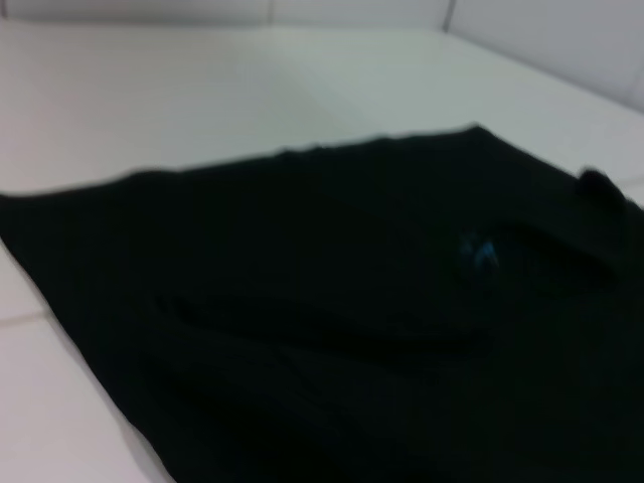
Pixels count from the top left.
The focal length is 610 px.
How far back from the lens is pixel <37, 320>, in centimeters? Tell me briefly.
That's 32.9cm.

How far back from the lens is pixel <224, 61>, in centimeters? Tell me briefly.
That's 79.8cm.

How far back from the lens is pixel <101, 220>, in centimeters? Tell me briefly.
That's 41.9cm.

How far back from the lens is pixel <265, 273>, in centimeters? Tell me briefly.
That's 40.1cm.

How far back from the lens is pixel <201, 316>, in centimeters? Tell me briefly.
That's 35.3cm.

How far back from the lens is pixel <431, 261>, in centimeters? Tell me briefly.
That's 45.1cm.

